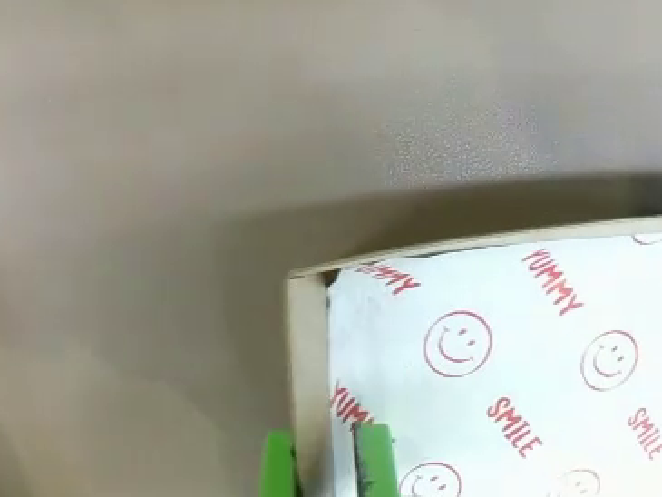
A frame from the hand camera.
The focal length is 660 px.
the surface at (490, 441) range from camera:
163 mm
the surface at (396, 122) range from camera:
152 mm
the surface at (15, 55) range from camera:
140 mm
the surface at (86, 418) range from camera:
163 mm
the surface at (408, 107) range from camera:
152 mm
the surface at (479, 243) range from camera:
137 mm
